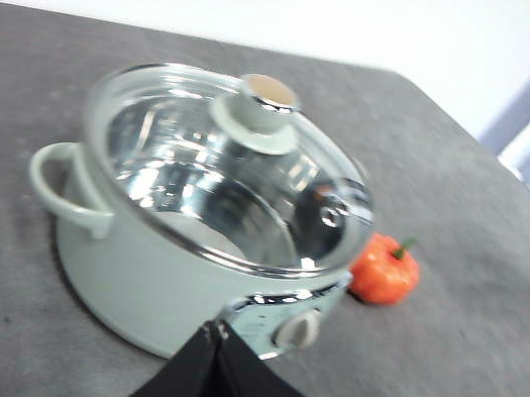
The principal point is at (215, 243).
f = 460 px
Tell me the coordinates of the lid in the camera's frame of reference, where the axes are x forward, y left, z up, in meters. [0.466, 0.017, 0.072]
